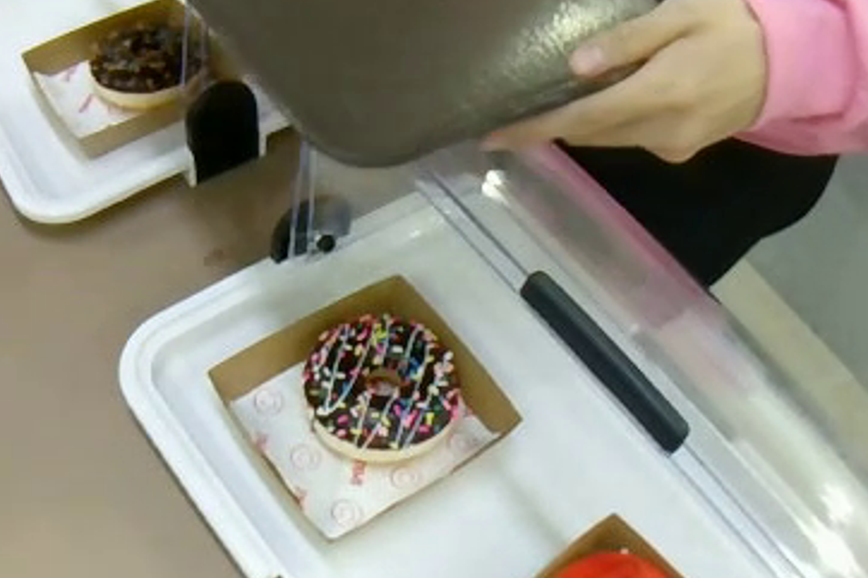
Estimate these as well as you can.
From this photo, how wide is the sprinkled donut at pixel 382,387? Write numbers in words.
Four inches.
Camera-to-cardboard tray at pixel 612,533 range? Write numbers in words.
Nineteen inches.
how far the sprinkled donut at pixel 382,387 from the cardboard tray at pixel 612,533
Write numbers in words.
Six inches.
